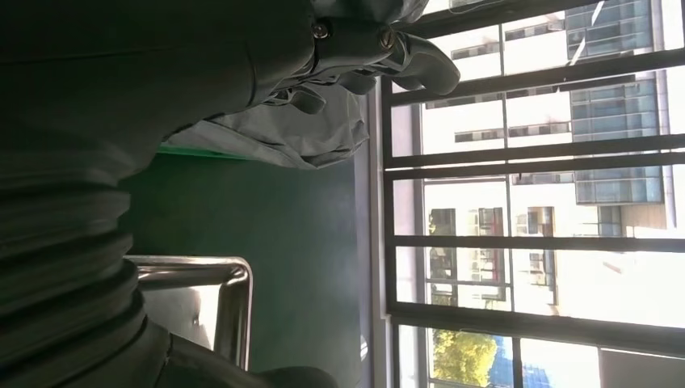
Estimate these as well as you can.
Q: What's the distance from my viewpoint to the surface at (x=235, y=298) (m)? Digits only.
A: 0.288
